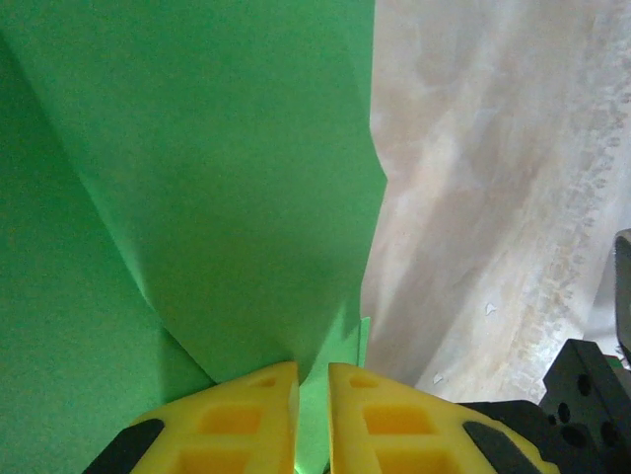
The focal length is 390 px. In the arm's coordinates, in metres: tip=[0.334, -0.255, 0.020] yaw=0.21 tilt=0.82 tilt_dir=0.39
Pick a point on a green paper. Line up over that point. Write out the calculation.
Green paper: at (197, 178)
Where the gripper would land: (301, 375)
Error right in the picture: about -0.025 m
Error up in the picture: about 0.051 m
Picture right, in the arm's axes = (cos(yaw), sin(yaw)) = (cos(0.21), sin(0.21)) = (0.978, 0.208)
Picture up, in the arm's axes = (-sin(yaw), cos(yaw)) = (-0.208, 0.978)
Move = error right * picture right + error up * picture up = -0.025 * (0.978, 0.208) + 0.051 * (-0.208, 0.978) = (-0.035, 0.045) m
Goal = tip + move = (0.334, -0.255) + (-0.035, 0.045) = (0.299, -0.210) m
Length of the move = sqrt((-0.035)^2 + 0.045^2) = 0.057 m
Already lined up (within 0.02 m)? 0.057 >= 0.02, so no
